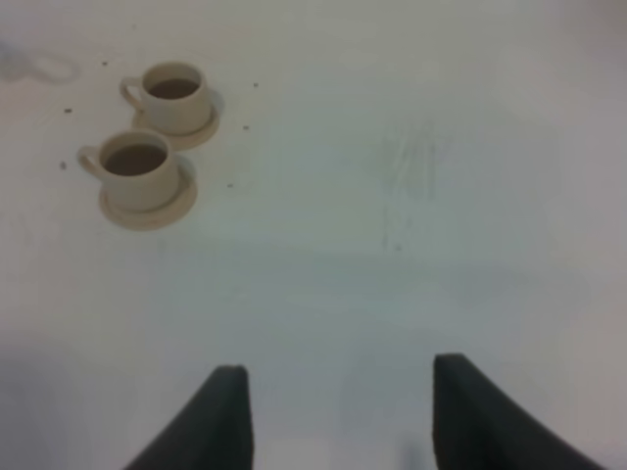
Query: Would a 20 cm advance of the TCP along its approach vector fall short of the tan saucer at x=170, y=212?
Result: yes
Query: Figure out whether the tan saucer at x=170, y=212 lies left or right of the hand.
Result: left
